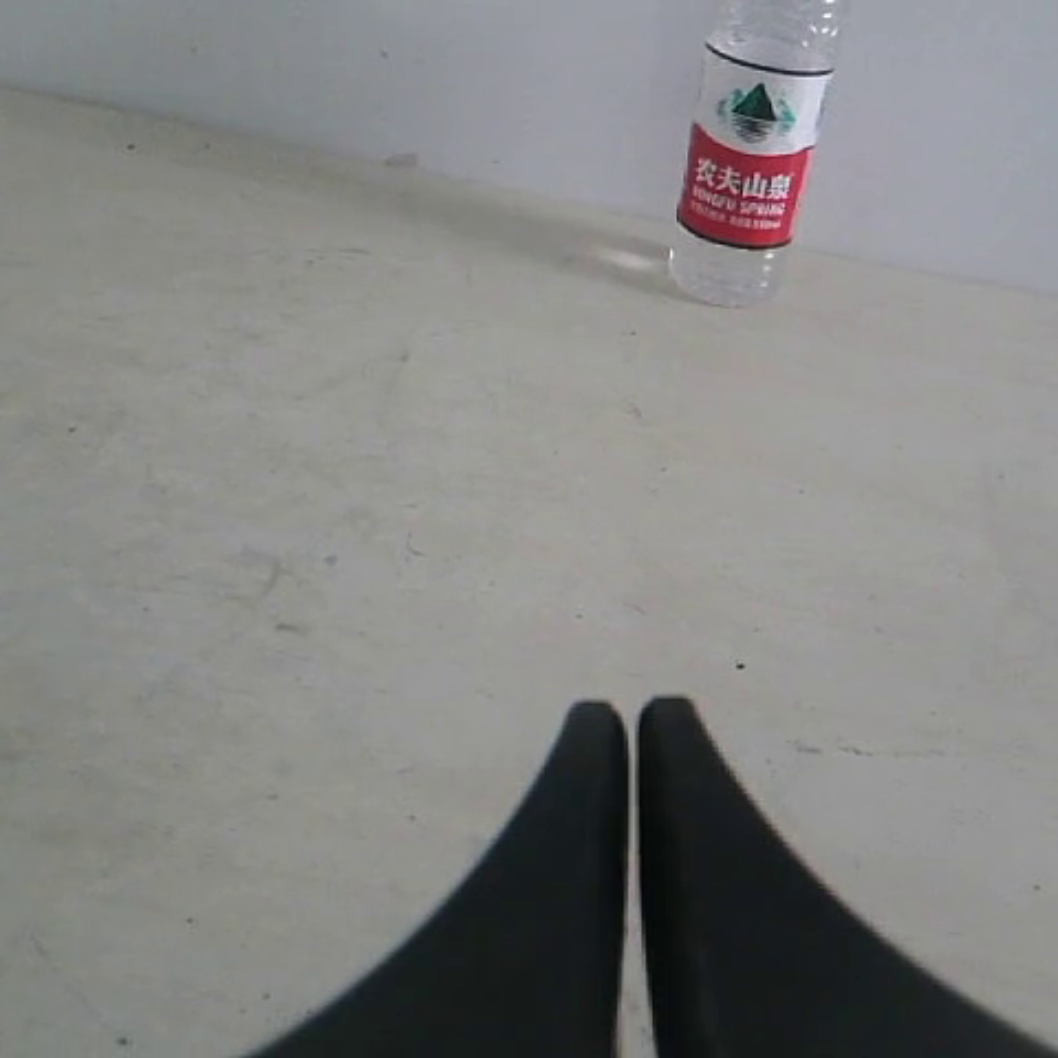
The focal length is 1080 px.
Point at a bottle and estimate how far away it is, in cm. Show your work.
Pixel: (770, 49)
Edges: (692, 134), (809, 158)
Size in pixels = √((809 - 692)² + (158 - 134)²) = 119 px
True size ≈ 5.9 cm
Distance from the camera = focal length × true size / size in pixels = 1080 × 5.9 / 119 = 53.5 cm
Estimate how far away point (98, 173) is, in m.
0.606
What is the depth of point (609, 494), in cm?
43.8
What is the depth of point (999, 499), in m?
0.475
